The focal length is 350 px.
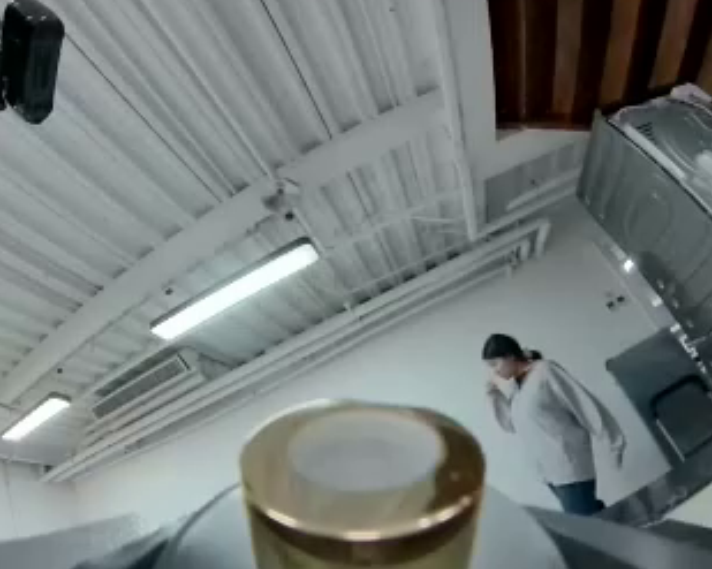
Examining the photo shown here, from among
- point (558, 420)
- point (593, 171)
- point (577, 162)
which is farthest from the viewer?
point (577, 162)

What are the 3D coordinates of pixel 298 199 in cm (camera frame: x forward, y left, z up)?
(173.4, 28.7, 43.0)

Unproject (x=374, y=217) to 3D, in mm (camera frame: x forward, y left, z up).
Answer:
(2535, -133, 489)

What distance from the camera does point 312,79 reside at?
5.425 feet

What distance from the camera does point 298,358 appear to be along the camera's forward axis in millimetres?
2954

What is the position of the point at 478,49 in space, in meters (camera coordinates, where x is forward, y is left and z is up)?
(1.516, -0.580, 1.162)

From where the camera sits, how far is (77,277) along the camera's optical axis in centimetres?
196.7

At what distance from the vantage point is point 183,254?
2004 mm

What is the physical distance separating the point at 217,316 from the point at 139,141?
1.574m

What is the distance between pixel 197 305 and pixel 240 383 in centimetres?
117.4

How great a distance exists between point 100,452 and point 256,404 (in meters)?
2.088

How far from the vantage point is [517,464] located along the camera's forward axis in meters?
2.236

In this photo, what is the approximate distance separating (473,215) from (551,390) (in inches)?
51.50

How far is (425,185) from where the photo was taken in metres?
2.472

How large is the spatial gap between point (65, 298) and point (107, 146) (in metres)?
1.222

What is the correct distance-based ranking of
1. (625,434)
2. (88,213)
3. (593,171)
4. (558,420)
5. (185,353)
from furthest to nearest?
(185,353) > (625,434) > (88,213) > (558,420) > (593,171)

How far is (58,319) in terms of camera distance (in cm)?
211.9

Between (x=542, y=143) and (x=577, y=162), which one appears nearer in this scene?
(x=542, y=143)

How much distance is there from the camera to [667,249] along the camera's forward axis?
3.445 ft

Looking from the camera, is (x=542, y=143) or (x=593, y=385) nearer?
(x=542, y=143)

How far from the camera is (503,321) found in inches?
111.46

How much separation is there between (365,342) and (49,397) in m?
2.822

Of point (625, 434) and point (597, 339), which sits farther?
point (597, 339)
